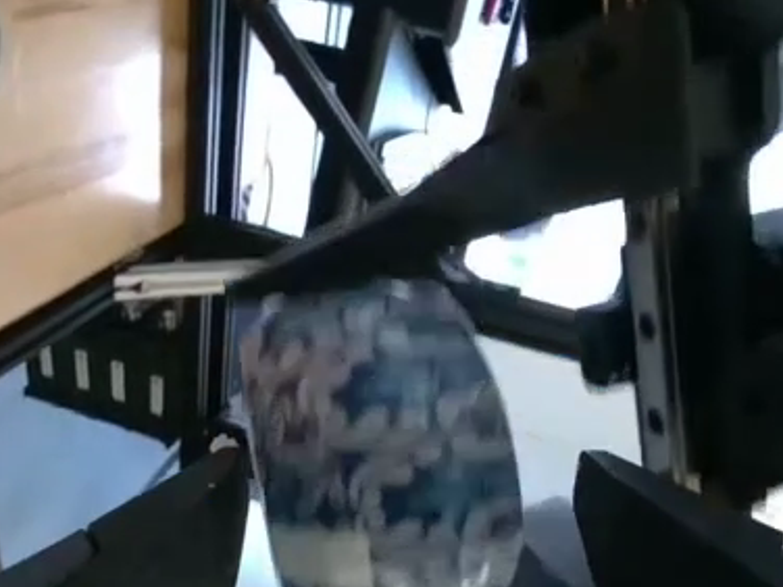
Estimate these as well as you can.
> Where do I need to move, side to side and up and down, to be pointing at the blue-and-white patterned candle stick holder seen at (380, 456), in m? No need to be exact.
0.01 meters to the left / 0.01 meters up.
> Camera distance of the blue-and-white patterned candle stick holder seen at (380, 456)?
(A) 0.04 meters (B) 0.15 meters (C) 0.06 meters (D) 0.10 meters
D
